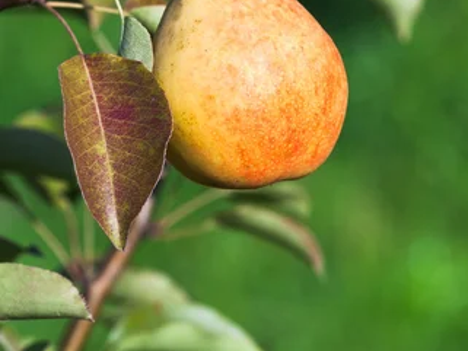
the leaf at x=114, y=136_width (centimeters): 3.6
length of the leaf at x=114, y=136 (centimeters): 6.6
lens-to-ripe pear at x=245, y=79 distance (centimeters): 68.5
